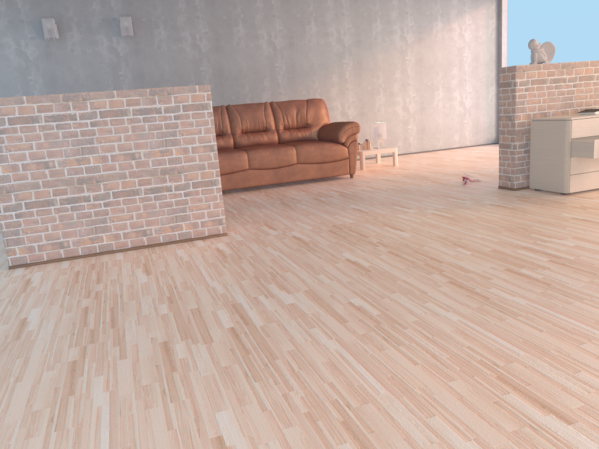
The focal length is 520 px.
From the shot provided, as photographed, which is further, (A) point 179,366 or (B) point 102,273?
(B) point 102,273

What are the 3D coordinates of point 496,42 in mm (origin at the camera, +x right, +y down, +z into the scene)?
(3219, -2962, 8459)

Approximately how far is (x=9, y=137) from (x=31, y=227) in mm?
571

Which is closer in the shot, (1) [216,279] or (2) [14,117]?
(1) [216,279]

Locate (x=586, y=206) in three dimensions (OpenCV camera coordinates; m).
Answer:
(2.07, -0.13, 3.73)

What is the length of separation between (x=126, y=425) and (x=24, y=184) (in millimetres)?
2294

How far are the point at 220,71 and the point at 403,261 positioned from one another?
512cm

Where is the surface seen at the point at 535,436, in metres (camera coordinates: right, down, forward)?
(0.60, 0.53, 1.31)

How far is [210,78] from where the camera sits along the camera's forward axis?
7.04m

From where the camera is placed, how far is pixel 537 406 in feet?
4.70

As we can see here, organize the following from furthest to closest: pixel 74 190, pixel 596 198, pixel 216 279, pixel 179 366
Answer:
pixel 596 198 > pixel 74 190 > pixel 216 279 > pixel 179 366

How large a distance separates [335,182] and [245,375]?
4307mm

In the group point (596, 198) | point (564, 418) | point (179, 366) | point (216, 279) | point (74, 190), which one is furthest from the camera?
point (596, 198)

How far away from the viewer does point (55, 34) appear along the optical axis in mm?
6189

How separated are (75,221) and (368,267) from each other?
1.95 meters

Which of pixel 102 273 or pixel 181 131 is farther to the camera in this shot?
pixel 181 131

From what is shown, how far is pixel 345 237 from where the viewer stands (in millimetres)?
3414

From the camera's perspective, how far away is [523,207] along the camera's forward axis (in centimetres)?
388

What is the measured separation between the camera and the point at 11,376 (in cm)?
185

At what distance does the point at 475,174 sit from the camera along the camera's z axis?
222 inches

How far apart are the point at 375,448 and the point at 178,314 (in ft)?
4.09

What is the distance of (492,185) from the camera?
492cm

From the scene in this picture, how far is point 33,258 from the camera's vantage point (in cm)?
334
